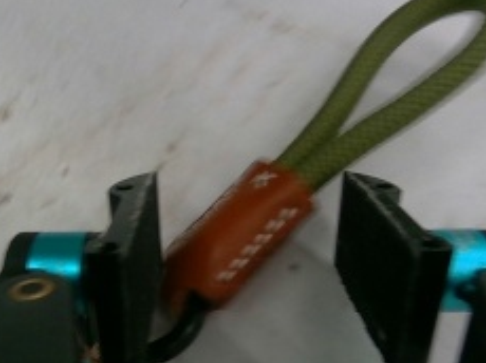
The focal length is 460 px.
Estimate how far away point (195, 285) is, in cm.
9.9
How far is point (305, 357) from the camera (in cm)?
10.0
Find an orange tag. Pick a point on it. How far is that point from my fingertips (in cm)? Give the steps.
Where the fingertips would meet: at (249, 262), depth ≈ 11.2 cm
Orange tag: at (241, 228), depth ≈ 10.1 cm
Ahead = object depth - fingertip depth = 10.1 - 11.2 = -1.1 cm
Right of the fingertips ≈ -0.2 cm
Down from the fingertips ≈ -0.8 cm
Straight-line distance = √(ahead² + right² + down²) = √((-1.1)² + (-0.2)² + (-0.8)²) = 1.4 cm
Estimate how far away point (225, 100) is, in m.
0.132
